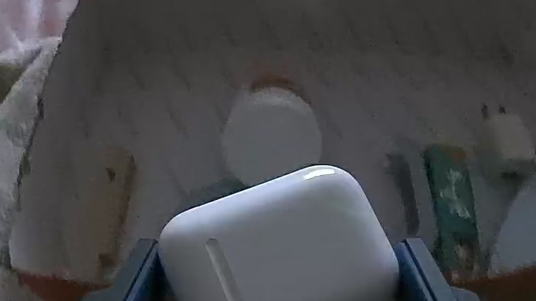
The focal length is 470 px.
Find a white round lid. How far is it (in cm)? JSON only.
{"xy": [272, 128], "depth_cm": 19.0}
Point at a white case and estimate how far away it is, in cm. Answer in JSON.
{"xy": [278, 268], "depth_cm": 10.5}
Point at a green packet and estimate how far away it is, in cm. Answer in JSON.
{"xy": [448, 205], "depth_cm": 21.3}
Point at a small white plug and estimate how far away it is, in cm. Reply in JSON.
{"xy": [505, 140], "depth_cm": 22.3}
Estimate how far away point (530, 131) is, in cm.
26.0
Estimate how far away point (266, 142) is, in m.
0.192
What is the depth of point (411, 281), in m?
0.103
